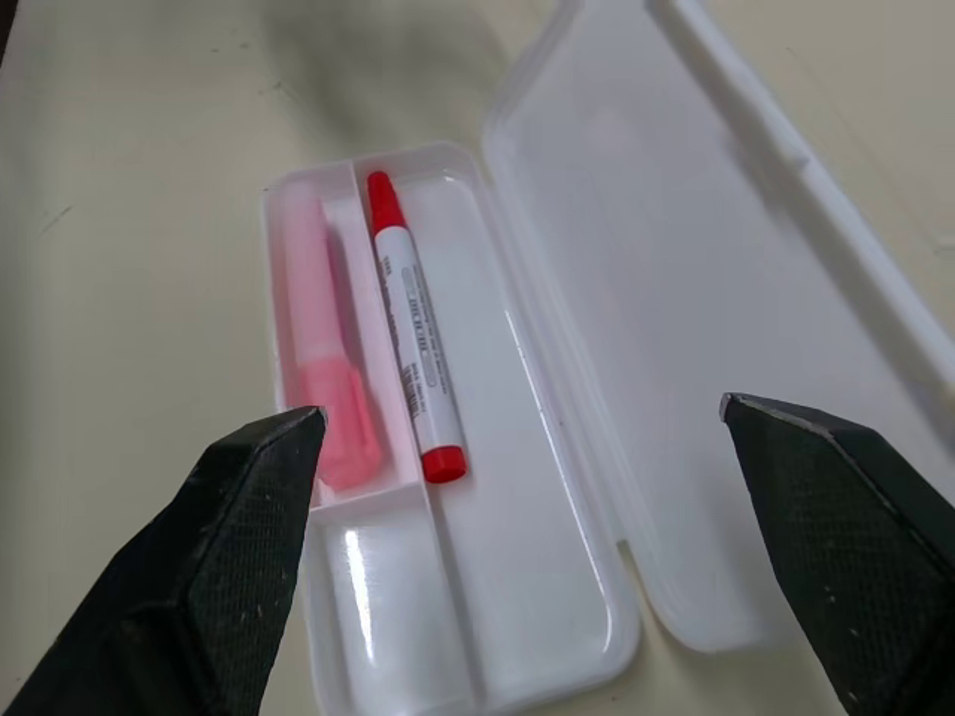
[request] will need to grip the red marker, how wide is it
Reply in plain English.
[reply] Maybe 0.015 m.
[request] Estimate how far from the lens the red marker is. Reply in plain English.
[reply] 0.209 m or so.
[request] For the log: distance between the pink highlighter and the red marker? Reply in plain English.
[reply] The distance is about 0.036 m.
